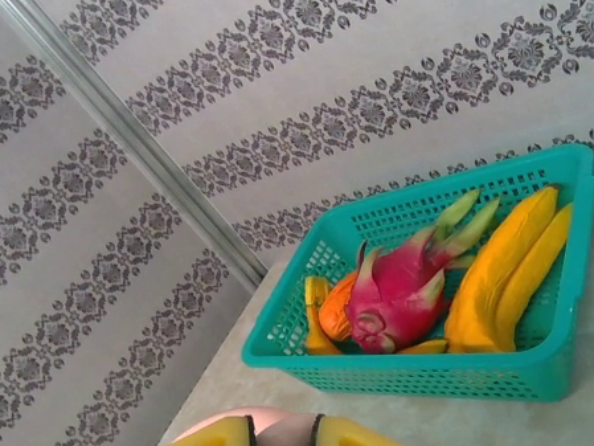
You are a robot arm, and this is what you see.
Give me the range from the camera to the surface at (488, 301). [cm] Roughly 49.5 cm.
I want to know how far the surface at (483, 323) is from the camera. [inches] 18.7 in, roughly.
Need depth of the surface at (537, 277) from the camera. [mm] I'd estimate 513 mm.
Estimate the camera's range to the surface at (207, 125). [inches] Approximately 30.3 in.
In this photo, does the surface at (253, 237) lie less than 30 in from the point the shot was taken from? no
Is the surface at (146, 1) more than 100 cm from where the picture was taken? no
